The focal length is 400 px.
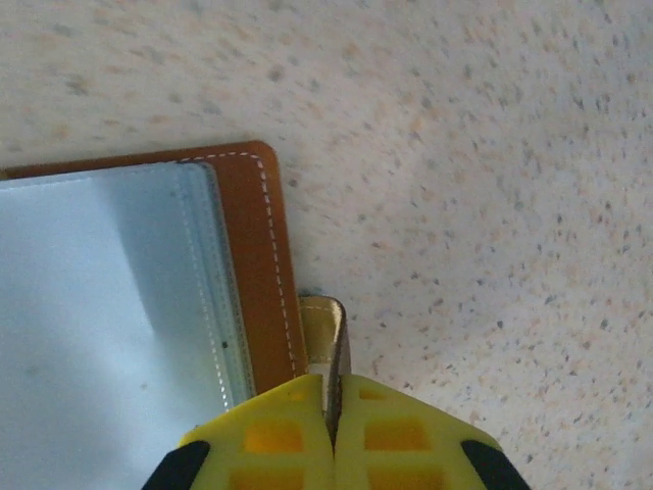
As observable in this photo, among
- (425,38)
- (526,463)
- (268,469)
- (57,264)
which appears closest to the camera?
(268,469)

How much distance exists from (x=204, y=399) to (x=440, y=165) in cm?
9.3

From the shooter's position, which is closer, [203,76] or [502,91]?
[203,76]

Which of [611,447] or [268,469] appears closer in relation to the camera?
[268,469]

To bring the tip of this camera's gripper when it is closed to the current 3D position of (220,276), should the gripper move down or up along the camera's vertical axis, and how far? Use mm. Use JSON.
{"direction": "up", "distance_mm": 28}

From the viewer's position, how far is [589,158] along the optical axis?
132mm

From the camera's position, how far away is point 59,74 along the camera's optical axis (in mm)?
89

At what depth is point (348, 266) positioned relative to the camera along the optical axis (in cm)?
11.6

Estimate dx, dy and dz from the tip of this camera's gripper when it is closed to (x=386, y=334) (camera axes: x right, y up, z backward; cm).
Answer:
(1.7, 0.8, -3.0)

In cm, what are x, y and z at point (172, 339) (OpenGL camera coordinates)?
(-3.9, -2.3, -10.0)

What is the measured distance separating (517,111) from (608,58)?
3.8 centimetres

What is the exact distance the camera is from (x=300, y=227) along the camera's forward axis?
0.361 feet

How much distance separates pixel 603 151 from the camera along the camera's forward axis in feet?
0.44

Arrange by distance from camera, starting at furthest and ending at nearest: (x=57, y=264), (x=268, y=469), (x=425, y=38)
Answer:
(x=425, y=38)
(x=57, y=264)
(x=268, y=469)

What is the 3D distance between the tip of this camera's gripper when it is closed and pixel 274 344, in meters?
0.02

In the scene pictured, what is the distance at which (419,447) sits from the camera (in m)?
0.07

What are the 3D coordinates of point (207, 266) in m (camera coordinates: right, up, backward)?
(-0.030, -0.004, -0.098)

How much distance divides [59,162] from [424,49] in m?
0.10

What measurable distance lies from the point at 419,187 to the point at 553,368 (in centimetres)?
8.7

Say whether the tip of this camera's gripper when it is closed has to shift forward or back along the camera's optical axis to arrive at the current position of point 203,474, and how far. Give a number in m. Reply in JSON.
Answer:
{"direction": "back", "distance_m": 0.038}

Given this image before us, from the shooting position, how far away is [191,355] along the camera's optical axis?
0.10 metres

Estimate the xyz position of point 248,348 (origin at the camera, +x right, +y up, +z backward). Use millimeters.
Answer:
(-21, -26, -105)

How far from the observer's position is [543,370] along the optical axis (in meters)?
0.14

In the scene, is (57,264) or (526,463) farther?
(526,463)

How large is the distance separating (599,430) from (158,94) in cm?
19.5

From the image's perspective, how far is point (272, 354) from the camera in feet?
0.35
